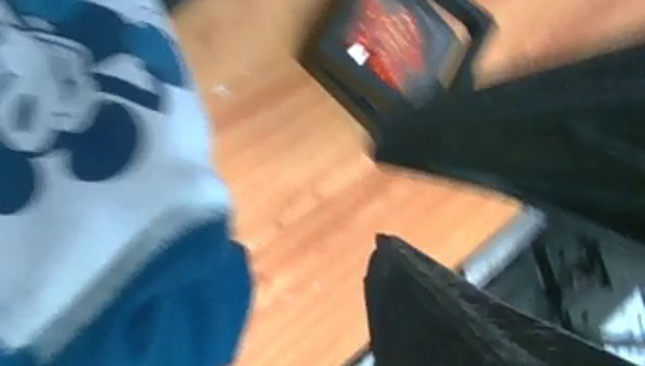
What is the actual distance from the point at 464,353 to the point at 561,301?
38.2 cm

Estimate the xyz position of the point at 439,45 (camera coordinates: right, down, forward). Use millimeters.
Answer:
(53, -64, 393)

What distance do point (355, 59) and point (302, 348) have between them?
5.04 inches

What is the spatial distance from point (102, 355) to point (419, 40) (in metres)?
0.218

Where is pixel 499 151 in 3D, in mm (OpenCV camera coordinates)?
(32, -6, 159)

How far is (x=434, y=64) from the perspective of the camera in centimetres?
39.1

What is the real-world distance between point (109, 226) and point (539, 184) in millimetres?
117

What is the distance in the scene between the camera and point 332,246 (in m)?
0.373

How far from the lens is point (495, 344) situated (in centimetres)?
10.0

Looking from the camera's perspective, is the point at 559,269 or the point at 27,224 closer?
the point at 27,224

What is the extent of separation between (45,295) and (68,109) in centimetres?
5.7

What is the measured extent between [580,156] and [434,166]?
0.026m

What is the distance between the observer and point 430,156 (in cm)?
16.1

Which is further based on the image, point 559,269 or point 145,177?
point 559,269

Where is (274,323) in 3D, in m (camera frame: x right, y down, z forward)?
(-0.022, 0.060, 0.351)

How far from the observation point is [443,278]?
0.407ft

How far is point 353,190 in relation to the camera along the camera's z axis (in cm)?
38.1

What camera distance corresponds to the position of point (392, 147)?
0.525ft

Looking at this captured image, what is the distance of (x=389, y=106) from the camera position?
14.53 inches

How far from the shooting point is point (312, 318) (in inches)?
14.36
